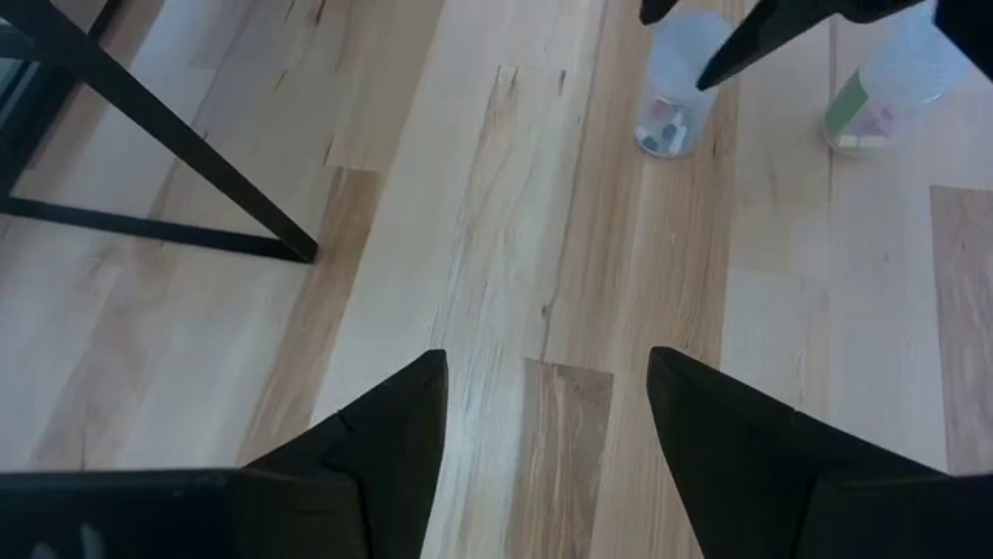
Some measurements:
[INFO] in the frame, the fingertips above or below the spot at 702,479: above
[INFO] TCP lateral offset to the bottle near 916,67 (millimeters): 153 right
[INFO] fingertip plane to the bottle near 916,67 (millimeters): 118
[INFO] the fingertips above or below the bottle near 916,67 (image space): below
